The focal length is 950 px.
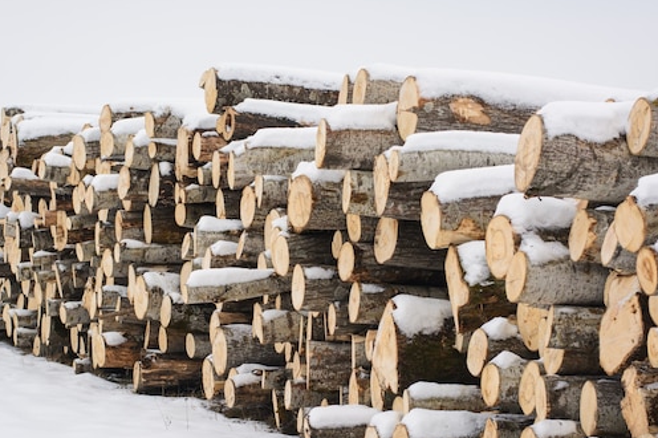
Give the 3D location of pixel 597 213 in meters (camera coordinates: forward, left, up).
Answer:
(5.05, -1.43, 0.03)

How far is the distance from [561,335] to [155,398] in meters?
5.44

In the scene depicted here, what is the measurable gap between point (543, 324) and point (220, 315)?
398 centimetres

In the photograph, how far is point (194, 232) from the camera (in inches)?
353

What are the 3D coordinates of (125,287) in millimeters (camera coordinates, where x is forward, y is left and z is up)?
(10440, 2245, -753)

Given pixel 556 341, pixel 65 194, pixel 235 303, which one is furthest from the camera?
pixel 65 194

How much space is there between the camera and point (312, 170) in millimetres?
7116

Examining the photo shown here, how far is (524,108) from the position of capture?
6541 millimetres

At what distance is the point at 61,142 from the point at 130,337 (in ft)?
11.2

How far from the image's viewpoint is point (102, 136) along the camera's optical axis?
1059 cm

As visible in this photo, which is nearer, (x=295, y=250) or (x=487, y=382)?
(x=487, y=382)

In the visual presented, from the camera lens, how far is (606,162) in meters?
4.93

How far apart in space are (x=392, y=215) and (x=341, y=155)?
27.1 inches

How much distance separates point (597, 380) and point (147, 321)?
5.98 m

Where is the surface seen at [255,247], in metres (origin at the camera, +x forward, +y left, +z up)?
(8.41, 0.65, -0.25)

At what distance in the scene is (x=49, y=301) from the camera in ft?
39.4

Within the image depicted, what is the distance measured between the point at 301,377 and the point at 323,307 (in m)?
0.76

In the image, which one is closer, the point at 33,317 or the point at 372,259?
the point at 372,259

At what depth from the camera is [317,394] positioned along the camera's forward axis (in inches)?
303

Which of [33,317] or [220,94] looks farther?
[33,317]

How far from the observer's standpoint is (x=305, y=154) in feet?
26.6

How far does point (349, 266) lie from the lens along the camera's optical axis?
6857 millimetres

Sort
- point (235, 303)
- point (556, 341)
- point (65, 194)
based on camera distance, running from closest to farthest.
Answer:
point (556, 341) < point (235, 303) < point (65, 194)
